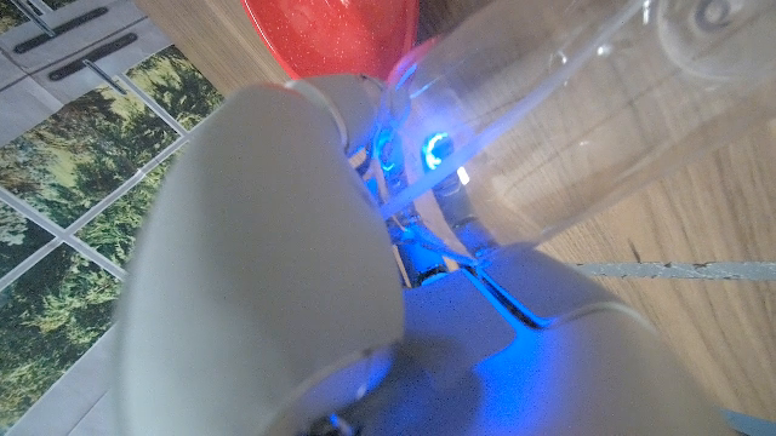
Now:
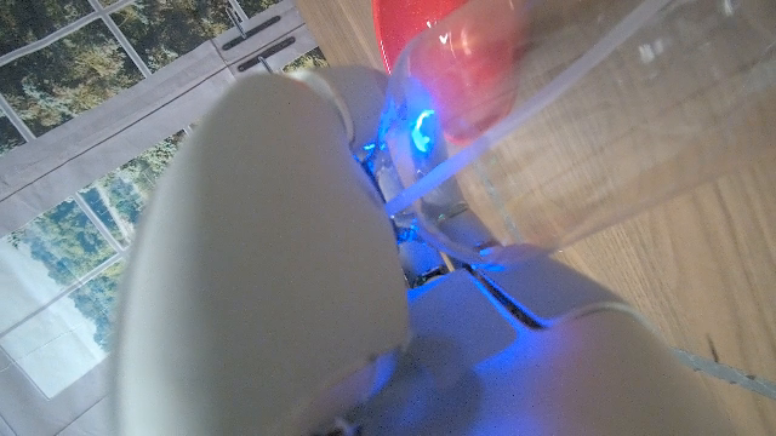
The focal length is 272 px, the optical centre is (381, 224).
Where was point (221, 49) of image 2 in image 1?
[12, 51]
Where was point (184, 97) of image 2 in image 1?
out of view
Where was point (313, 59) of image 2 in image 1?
[169, 60]
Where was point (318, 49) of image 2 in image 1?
[174, 47]
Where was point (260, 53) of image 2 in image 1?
[83, 56]
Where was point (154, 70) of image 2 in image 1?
out of view
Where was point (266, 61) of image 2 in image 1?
[95, 65]
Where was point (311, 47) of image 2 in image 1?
[163, 46]
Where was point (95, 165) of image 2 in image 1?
out of view
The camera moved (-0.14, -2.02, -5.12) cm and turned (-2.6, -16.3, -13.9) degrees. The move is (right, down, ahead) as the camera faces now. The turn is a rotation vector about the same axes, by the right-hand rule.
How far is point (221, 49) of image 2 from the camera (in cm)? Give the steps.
Same point in image 1: (12, 51)
Lens distortion: small, but non-square pixels can throw off triangulation
Depth ≈ 51.1 cm
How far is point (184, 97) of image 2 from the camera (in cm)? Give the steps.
Same point in image 1: out of view, so can't triangulate
Depth ≈ 49.4 cm
